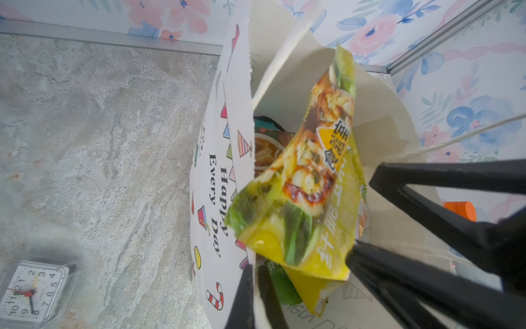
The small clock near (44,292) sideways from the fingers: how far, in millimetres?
Maybe 248 millimetres left.
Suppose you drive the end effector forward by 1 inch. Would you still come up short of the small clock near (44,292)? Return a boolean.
true
